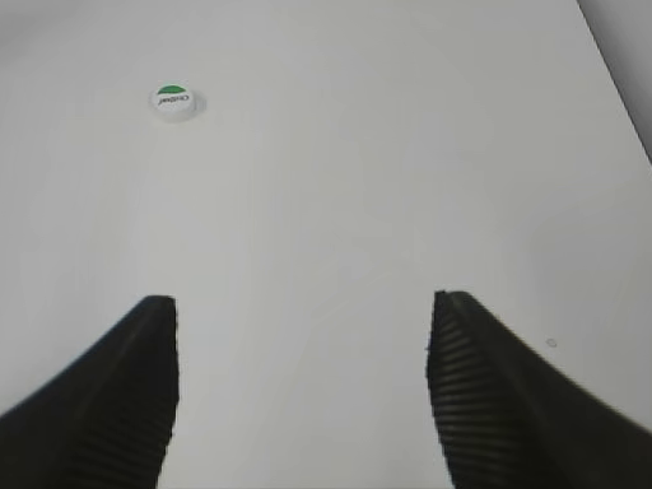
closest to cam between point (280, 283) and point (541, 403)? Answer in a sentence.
Point (541, 403) is nearer the lens.
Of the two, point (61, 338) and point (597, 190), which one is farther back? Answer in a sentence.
My answer is point (597, 190).
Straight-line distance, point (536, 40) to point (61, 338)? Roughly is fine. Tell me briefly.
Straight line: 0.49 m.
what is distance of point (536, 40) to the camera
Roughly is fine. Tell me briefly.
Looks like 0.60 m.
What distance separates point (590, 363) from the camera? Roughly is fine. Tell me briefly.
0.40 m from the camera.
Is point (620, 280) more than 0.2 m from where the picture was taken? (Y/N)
Y.
